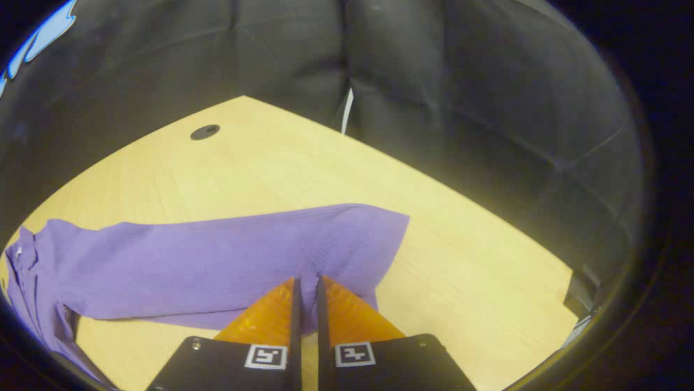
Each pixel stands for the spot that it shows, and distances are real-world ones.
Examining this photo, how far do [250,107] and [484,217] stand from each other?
17.96 inches

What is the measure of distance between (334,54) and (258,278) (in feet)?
2.083

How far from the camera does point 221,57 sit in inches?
14.67

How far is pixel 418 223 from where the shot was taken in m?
0.218

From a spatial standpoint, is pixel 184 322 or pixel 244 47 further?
pixel 244 47

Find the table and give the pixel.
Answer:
(252, 164)

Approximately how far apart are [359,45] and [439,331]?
0.633 metres

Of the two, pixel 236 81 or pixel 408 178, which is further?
pixel 236 81

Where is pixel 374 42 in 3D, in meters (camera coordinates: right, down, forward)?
(0.089, -0.413, 0.441)

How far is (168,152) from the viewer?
0.928 ft

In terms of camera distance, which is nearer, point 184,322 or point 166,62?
point 184,322

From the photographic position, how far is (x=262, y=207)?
0.215m

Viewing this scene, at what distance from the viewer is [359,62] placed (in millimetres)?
505

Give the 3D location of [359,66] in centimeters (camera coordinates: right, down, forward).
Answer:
(4.9, -37.6, 51.4)

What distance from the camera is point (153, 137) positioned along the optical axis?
0.328 metres

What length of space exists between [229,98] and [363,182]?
430 mm

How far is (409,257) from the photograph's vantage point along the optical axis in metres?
0.189

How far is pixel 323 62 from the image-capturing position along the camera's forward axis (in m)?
0.532
